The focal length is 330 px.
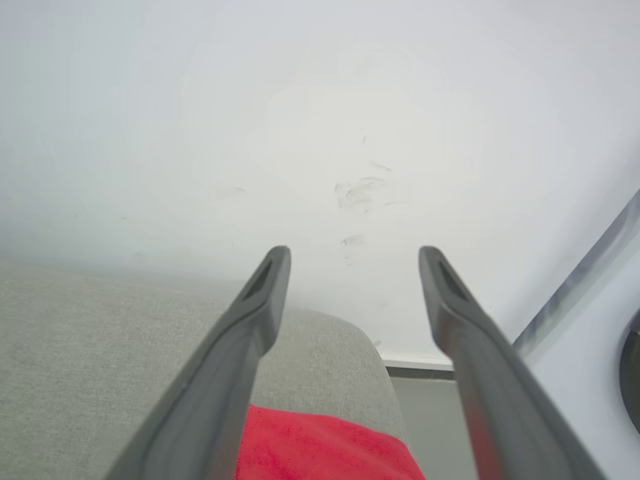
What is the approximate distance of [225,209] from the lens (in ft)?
1.77

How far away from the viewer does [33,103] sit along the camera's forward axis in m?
0.44

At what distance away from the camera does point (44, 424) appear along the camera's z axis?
251 mm

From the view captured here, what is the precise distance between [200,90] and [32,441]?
404mm

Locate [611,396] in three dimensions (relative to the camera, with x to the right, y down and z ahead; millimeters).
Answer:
(571, 309, 575)

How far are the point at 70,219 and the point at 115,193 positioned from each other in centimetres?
8.9

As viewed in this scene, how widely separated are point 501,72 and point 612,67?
18.4 cm

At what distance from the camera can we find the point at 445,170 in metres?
0.52

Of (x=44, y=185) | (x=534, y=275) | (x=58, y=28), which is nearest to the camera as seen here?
(x=58, y=28)

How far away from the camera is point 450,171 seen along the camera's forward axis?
1.710 feet

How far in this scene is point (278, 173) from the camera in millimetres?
511

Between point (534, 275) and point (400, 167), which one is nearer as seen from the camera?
point (400, 167)

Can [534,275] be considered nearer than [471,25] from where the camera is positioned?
No

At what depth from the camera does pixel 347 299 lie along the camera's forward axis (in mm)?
650

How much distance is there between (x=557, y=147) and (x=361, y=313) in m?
0.47

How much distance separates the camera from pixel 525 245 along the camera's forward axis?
607 millimetres

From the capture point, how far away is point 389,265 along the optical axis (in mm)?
614

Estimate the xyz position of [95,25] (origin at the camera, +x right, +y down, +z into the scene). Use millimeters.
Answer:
(-272, -259, 405)

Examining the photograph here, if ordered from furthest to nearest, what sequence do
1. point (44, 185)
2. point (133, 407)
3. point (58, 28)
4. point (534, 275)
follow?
point (534, 275) > point (44, 185) > point (58, 28) > point (133, 407)

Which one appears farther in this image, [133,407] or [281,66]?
[281,66]

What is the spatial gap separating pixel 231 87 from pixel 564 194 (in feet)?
1.92

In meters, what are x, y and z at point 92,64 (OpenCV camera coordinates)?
(-0.286, -0.222, 0.426)

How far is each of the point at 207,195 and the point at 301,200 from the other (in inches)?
5.69
